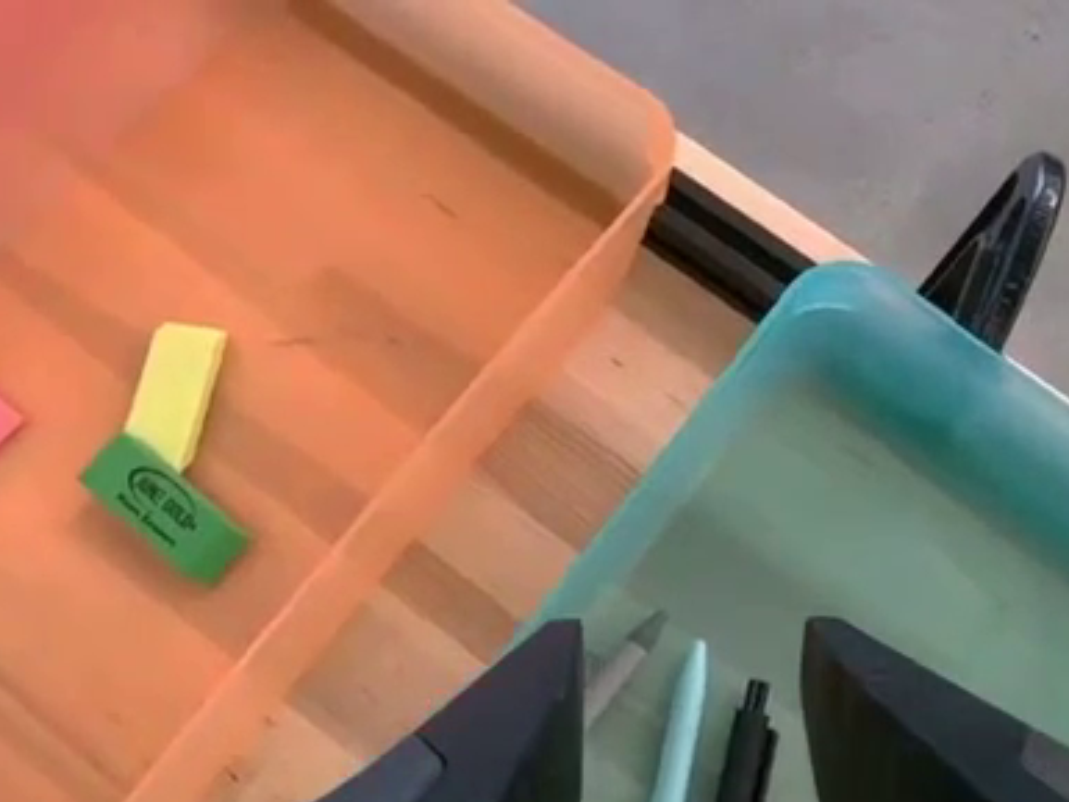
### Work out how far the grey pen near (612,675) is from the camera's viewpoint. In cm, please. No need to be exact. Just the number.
27

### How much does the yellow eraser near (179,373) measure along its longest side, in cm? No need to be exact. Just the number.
4

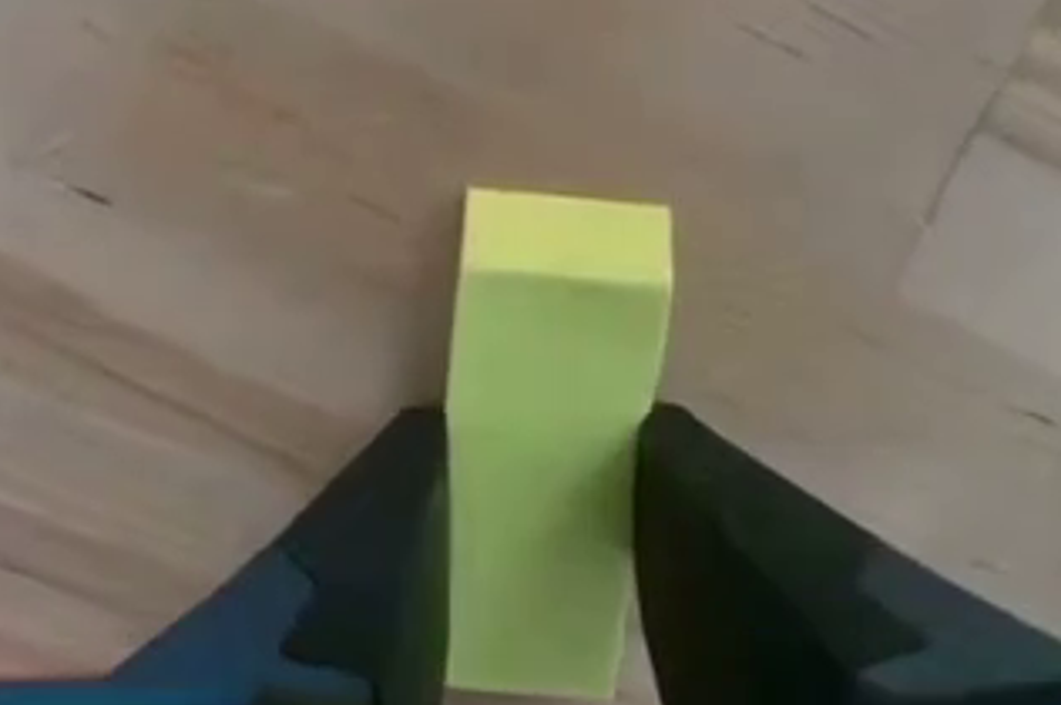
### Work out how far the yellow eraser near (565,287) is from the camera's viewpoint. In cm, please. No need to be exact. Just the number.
9

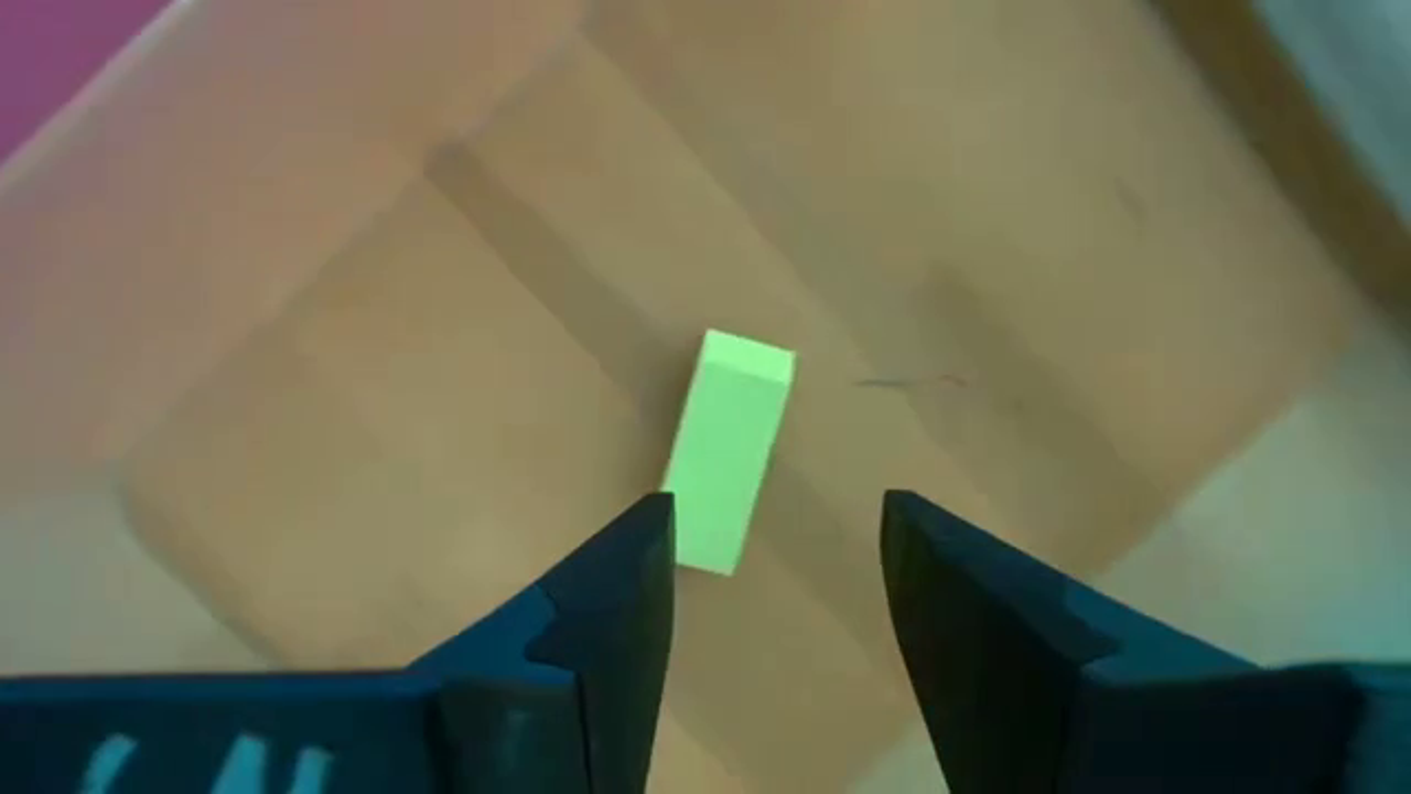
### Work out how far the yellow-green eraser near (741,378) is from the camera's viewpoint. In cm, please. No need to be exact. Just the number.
15

